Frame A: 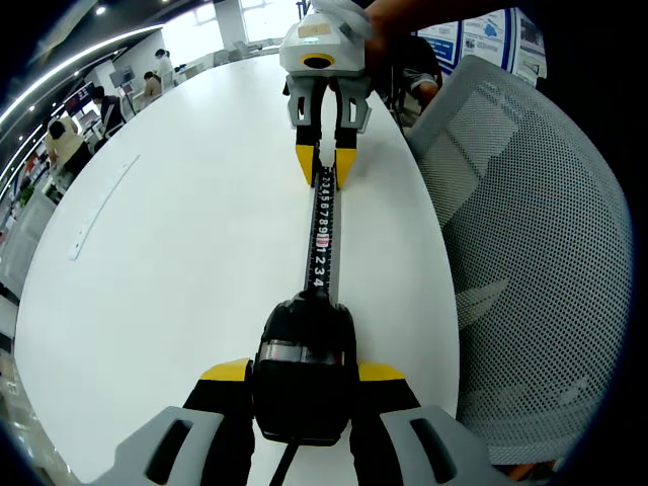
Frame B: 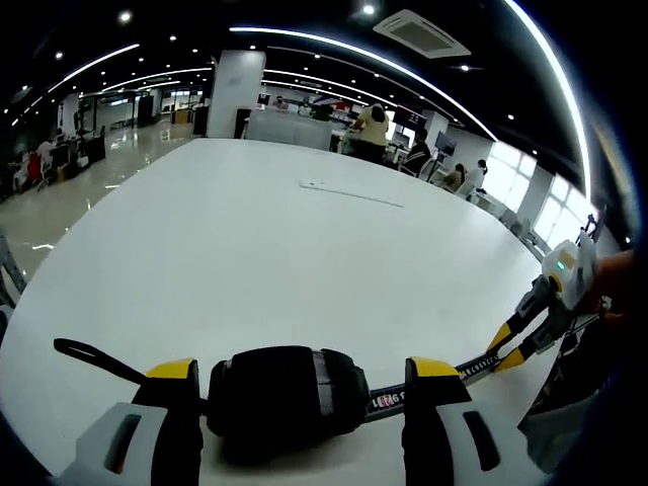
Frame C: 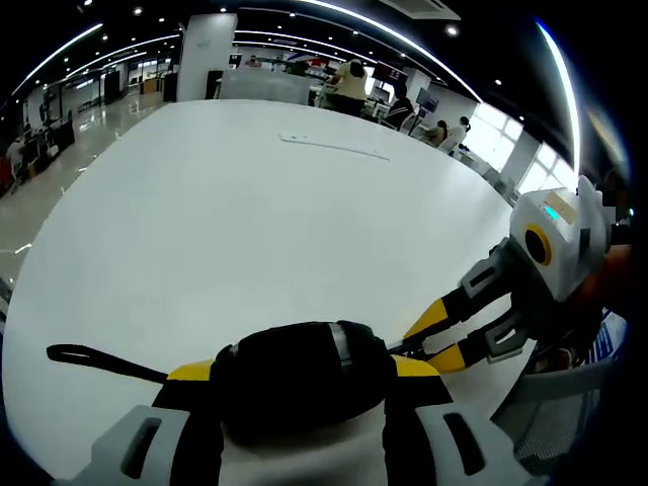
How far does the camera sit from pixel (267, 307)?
0.165 m
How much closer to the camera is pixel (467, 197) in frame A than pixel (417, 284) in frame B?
0.064 m
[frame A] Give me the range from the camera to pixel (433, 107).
0.232 m
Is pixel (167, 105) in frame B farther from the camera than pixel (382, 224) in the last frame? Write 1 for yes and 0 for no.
1
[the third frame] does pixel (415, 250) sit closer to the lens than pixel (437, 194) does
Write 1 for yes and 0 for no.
1
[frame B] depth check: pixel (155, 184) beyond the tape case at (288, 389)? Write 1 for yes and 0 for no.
1
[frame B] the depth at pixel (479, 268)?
0.354 m
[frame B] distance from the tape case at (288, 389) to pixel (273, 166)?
0.557 m
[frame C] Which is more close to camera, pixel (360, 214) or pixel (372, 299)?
pixel (372, 299)
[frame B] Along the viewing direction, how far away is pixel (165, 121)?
3.997 m
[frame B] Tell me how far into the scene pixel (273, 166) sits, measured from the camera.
0.531 m
